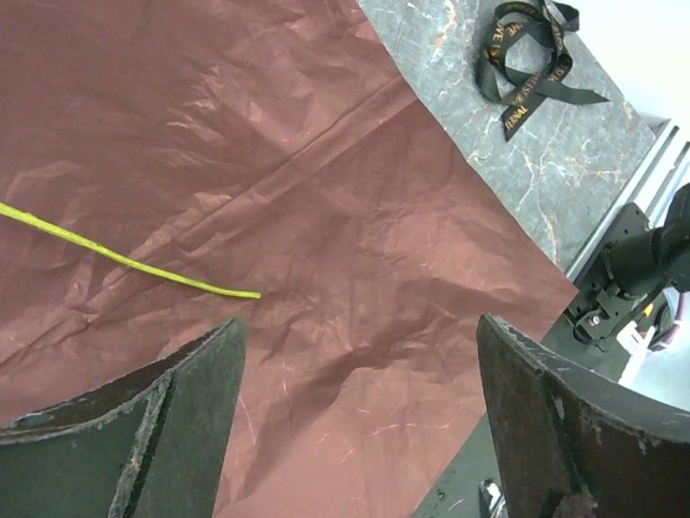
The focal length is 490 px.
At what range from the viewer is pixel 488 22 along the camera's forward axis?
57.5 centimetres

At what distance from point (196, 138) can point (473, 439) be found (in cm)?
33.1

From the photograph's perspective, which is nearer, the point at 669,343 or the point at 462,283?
the point at 462,283

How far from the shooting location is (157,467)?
88 mm

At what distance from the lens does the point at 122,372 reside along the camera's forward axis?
0.313 m

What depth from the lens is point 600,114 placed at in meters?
0.615

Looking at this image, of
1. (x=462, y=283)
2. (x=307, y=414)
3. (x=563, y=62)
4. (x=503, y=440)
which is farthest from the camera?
(x=563, y=62)

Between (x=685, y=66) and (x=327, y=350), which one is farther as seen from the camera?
(x=685, y=66)

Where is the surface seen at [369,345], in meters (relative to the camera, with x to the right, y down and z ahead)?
(0.020, 0.069, 0.385)

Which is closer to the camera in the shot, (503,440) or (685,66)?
(503,440)

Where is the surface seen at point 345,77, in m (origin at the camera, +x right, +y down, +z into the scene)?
(0.000, -0.159, 0.426)

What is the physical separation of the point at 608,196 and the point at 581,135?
8.2 cm

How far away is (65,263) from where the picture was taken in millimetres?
319

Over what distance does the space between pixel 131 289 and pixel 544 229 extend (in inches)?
15.82

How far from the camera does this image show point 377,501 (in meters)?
0.349

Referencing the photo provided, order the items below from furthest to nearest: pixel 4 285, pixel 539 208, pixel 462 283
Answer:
pixel 539 208
pixel 462 283
pixel 4 285

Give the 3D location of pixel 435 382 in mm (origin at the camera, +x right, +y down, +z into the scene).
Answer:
(74, 100, 390)

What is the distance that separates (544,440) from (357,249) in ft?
1.044

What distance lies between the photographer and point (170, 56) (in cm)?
38.4

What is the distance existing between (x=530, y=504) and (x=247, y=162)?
33.8 cm

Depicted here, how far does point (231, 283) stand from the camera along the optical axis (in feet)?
1.176

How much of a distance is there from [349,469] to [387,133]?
0.282 metres

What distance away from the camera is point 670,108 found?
67.5 centimetres
